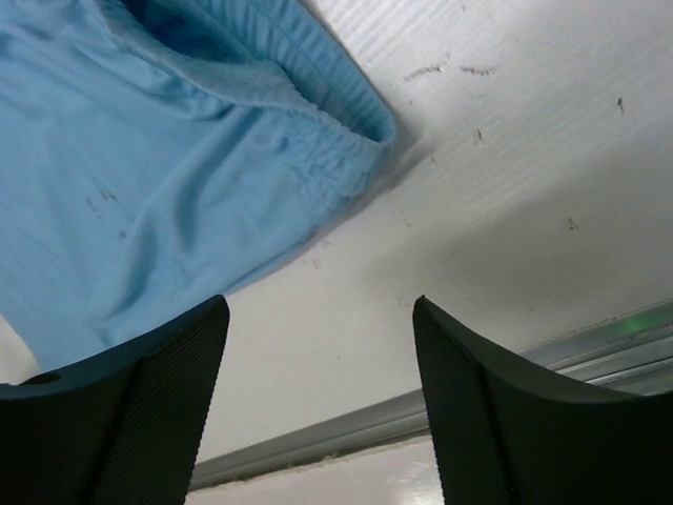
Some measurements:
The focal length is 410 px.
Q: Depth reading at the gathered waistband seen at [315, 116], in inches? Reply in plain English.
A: The estimated depth of the gathered waistband seen at [315, 116] from the camera is 6.7 inches.
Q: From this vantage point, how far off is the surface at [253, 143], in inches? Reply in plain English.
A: The camera's distance to the surface at [253, 143] comes out to 8.1 inches.
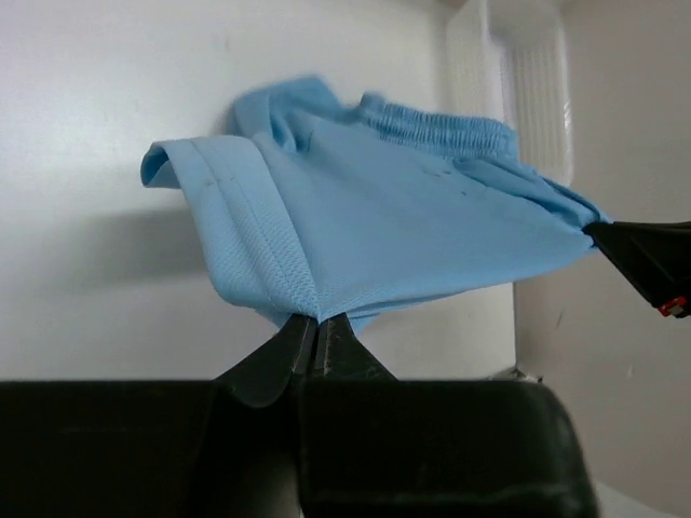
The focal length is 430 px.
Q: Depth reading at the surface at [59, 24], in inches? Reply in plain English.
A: The estimated depth of the surface at [59, 24] from the camera is 15.9 inches.
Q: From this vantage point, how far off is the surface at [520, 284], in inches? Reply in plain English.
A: The camera's distance to the surface at [520, 284] comes out to 36.1 inches.
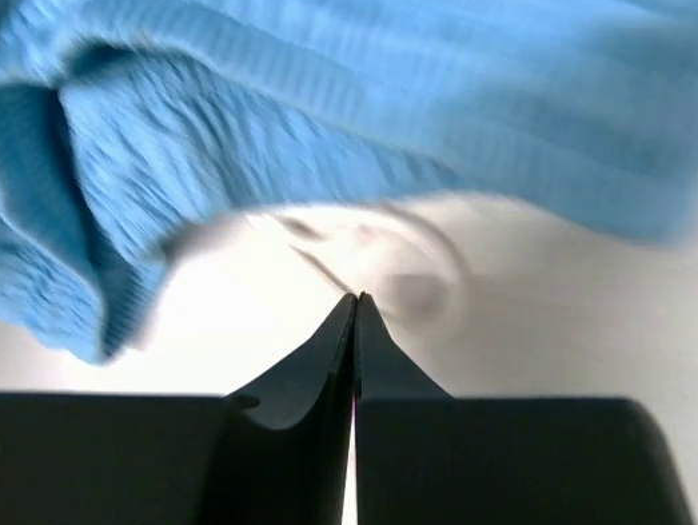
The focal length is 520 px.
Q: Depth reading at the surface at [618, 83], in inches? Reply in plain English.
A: The estimated depth of the surface at [618, 83] from the camera is 4.4 inches.
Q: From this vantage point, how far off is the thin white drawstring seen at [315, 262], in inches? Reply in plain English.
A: The camera's distance to the thin white drawstring seen at [315, 262] comes out to 7.0 inches.
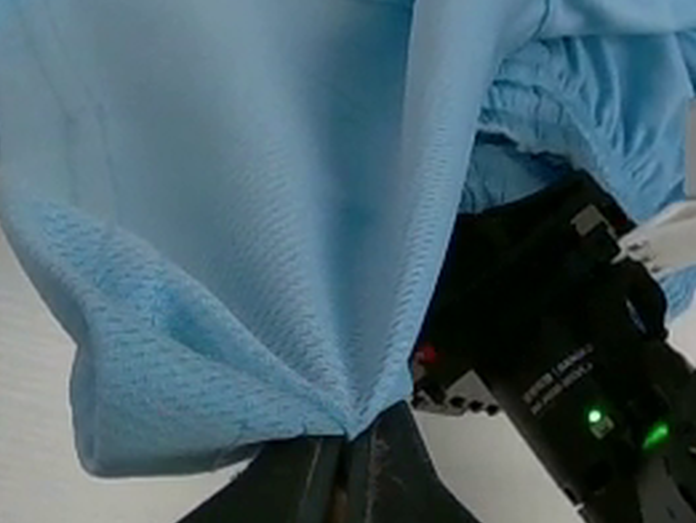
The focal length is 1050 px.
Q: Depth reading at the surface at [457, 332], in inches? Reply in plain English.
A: The estimated depth of the surface at [457, 332] from the camera is 14.3 inches.
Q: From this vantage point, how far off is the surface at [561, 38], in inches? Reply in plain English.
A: The camera's distance to the surface at [561, 38] comes out to 17.3 inches.
